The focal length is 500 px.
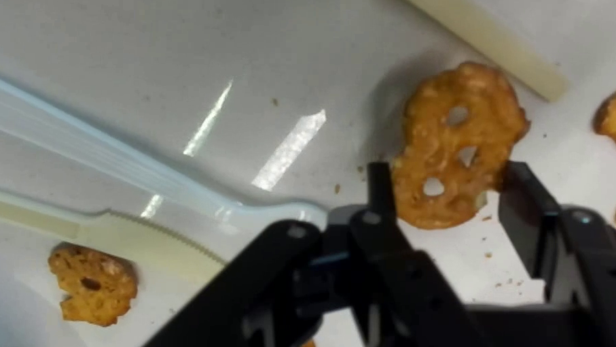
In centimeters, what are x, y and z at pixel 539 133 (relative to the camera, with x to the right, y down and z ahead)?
(8.6, -1.5, 17.8)

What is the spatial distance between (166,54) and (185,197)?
0.178 ft

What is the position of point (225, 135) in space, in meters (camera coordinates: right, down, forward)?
(-0.029, -0.014, 0.181)

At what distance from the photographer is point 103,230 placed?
0.656 ft

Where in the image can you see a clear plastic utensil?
(121, 160)

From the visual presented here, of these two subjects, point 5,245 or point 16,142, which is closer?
point 16,142

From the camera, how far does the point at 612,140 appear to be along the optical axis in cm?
17.9

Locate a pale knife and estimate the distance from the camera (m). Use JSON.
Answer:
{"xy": [148, 241], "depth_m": 0.203}

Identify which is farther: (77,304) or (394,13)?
(77,304)

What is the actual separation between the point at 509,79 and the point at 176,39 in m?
0.11

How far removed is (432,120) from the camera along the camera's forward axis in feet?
0.50

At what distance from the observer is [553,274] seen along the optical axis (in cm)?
12.3

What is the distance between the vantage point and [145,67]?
0.17 m

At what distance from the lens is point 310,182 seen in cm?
19.0

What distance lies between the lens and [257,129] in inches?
7.07

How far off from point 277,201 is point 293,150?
2.3 cm

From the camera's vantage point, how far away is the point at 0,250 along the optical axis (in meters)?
0.21

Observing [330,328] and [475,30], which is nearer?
[475,30]

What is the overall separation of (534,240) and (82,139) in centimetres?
15.0
